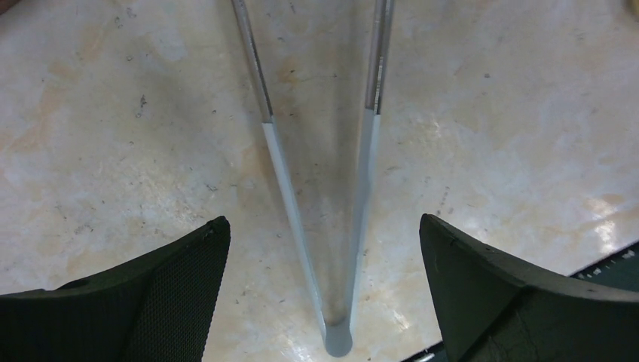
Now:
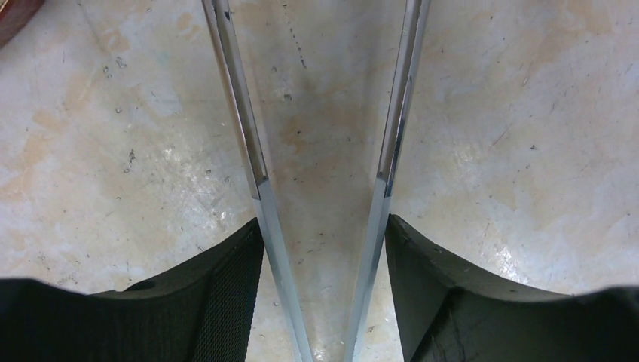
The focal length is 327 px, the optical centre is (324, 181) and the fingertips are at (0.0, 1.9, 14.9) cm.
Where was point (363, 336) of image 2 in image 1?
[360, 261]
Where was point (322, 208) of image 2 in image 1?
[315, 140]
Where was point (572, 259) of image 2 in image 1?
[526, 174]
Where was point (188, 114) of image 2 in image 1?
[193, 59]
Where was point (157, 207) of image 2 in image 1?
[168, 148]
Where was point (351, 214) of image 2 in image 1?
[341, 144]
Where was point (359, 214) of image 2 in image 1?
[348, 144]
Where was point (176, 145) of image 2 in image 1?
[183, 89]
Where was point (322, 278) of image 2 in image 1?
[318, 207]
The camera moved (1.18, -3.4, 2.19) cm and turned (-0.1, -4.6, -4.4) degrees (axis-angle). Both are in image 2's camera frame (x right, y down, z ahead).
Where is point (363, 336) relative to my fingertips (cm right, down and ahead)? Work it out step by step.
Same point in image 1: (360, 261)
Lens distortion: small
With the camera's turn undone = (360, 261) rotated by (0.1, 4.6, 4.4) degrees = (380, 265)
Shift in y = 265 - 336 = -71 px
Pixels from centre = 265 - 181 = 84 px
Depth = (focal length × move down - pixels from centre × move ahead) / shift = (327 × (-3.4) - 84 × 2.19) / (-71) = (-1111.8 - 183.96) / (-71) = -1295.76 / (-71) = 18.3 cm
Right of the camera = (x - centre x) × depth / focal length = (363 - 324) × 18.3 / 327 = 2.2 cm
Down from the camera = (y - centre y) × depth / focal length = (336 - 181) × 18.3 / 327 = 8.7 cm
Offset = (right, down, depth) - fingertips = (2.2, 8.7, 18.3) - (0.0, 1.9, 14.9) = (2.2, 6.8, 3.4) cm
Would closing now pinch that exact spot? no
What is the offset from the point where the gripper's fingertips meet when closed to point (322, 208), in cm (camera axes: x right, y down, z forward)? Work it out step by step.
Same point in image 1: (315, 140)
Lens distortion: small
With the camera's turn undone = (315, 140) rotated by (0.1, 4.6, 4.4) degrees = (344, 140)
Shift in y = 140 - 208 = -68 px
Pixels from centre = 140 - 181 = -41 px
Depth = (focal length × move down - pixels from centre × move ahead) / shift = (327 × (-3.4) - (-41) × 2.19) / (-68) = (-1111.8 - (-89.79)) / (-68) = -1022.01 / (-68) = 15.0 cm
Right of the camera = (x - centre x) × depth / focal length = (322 - 324) × 15.0 / 327 = -0.1 cm
Down from the camera = (y - centre y) × depth / focal length = (208 - 181) × 15.0 / 327 = 1.2 cm
Offset = (right, down, depth) - fingertips = (-0.1, 1.2, 15.0) - (0.0, 1.9, 14.9) = (-0.1, -0.7, 0.1) cm
Would closing now pinch that exact spot? maybe
